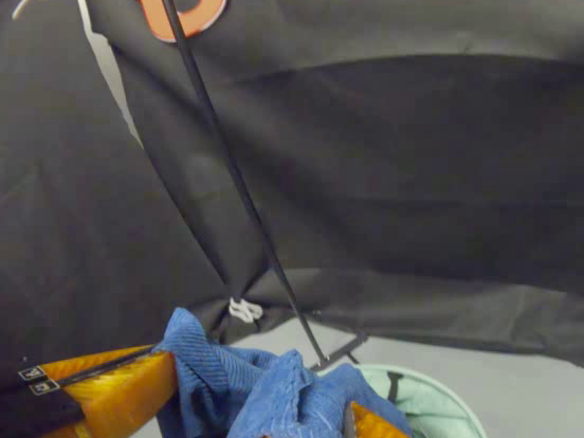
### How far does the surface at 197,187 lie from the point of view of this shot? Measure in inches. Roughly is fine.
37 inches

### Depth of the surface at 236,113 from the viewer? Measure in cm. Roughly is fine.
72 centimeters

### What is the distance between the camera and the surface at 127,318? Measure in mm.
973 millimeters

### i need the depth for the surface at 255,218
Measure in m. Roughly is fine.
0.65 meters

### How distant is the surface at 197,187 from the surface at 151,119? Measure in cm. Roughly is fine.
27 centimeters

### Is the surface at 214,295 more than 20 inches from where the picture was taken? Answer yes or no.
yes

